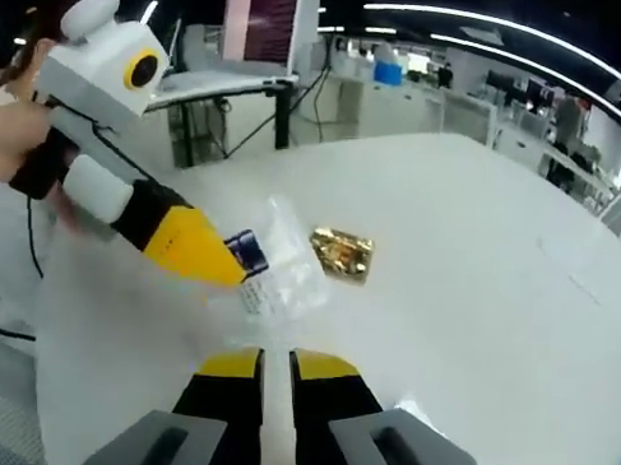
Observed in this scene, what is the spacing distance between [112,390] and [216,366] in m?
0.116

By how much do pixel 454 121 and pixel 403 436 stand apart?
6.726 feet

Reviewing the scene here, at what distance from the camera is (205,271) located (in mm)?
116

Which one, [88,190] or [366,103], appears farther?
[366,103]

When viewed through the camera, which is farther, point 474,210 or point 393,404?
point 474,210

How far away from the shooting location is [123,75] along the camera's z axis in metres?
0.105

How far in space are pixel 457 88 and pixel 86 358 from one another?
588.1 centimetres

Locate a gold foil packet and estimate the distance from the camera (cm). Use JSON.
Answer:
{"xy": [341, 251], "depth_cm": 26.3}

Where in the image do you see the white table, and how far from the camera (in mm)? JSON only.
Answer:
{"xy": [486, 293], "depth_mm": 230}

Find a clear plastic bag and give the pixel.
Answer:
[284, 278]

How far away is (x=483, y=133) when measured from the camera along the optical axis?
1.426m

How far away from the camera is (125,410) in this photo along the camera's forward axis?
112 millimetres

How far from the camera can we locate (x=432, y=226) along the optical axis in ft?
1.052

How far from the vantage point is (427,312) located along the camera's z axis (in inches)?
8.22

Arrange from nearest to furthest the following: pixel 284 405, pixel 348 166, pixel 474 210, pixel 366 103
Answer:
pixel 284 405
pixel 474 210
pixel 348 166
pixel 366 103

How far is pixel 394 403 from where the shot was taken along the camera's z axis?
14.4cm

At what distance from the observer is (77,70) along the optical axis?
0.077 metres

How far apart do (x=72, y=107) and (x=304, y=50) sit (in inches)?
169.94

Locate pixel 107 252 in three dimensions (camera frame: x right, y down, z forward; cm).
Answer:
(-20.9, 2.2, 22.3)

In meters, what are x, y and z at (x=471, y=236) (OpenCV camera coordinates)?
(0.212, 0.005, 0.311)

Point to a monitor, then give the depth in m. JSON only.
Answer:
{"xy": [270, 13], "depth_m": 0.377}
